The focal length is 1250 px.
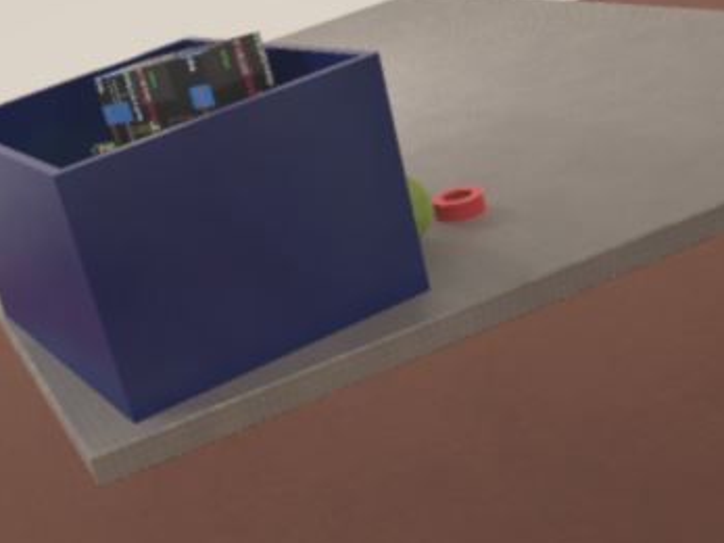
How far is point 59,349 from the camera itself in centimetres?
117.0

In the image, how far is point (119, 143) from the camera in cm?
126.6

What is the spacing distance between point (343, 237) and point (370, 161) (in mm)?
68

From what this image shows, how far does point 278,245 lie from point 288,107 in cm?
11.4

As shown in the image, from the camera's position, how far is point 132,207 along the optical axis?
0.98 m

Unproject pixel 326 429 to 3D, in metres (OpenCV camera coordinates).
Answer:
(-0.081, 0.364, 2.897)

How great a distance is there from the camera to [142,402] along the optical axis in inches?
40.17

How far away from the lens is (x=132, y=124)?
4.056ft

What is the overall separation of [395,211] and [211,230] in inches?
6.94

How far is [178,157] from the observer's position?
0.99 meters

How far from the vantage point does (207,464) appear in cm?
285.7

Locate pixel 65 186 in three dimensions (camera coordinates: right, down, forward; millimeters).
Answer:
(-227, -66, 950)

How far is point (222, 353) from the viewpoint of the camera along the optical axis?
1.05m

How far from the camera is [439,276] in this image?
117.4 cm

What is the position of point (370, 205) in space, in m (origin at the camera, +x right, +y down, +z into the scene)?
(0.007, -0.057, 1.097)

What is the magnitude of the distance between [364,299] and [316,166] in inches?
5.16
